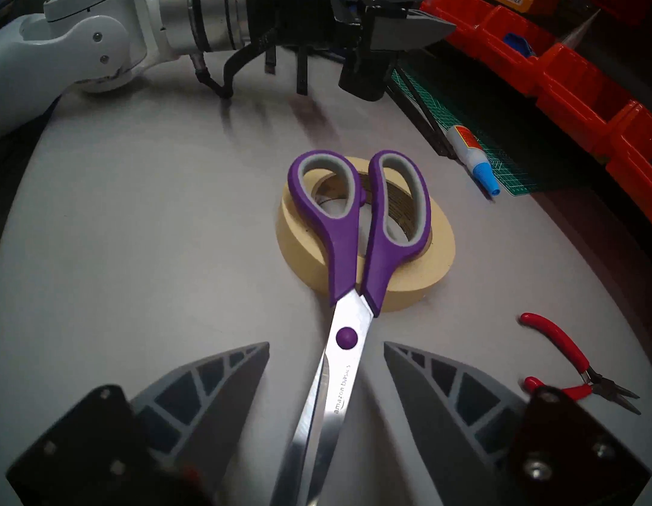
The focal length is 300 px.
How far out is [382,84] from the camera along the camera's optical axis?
13.82 inches

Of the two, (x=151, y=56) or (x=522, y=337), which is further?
(x=151, y=56)

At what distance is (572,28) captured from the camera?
13.55 inches

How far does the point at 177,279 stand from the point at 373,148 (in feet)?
0.717

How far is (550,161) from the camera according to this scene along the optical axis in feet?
1.380

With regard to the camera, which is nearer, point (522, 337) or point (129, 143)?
point (522, 337)

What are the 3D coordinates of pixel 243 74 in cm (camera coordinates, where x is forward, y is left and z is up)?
(32.4, 9.5, 20.7)

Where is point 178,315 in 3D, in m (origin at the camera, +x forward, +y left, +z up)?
(0.137, 0.072, -0.030)

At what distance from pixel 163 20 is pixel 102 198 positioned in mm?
143

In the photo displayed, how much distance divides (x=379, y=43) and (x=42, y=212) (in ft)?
0.833

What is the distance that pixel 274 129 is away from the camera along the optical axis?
26.1 centimetres

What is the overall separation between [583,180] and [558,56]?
0.907ft

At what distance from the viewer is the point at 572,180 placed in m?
0.409

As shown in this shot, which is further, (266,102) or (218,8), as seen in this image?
(266,102)

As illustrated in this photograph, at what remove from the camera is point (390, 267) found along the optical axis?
13.9 cm

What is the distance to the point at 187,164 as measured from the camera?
0.204 metres

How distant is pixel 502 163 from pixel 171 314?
1.302ft

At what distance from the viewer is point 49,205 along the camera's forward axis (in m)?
0.154

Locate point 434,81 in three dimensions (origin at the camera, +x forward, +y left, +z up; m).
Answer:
(0.502, -0.194, 0.310)

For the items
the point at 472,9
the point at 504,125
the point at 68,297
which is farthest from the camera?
the point at 504,125

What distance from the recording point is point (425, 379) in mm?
85

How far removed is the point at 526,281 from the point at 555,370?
7.5 cm

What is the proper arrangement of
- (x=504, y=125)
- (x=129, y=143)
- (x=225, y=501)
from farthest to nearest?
(x=504, y=125)
(x=129, y=143)
(x=225, y=501)
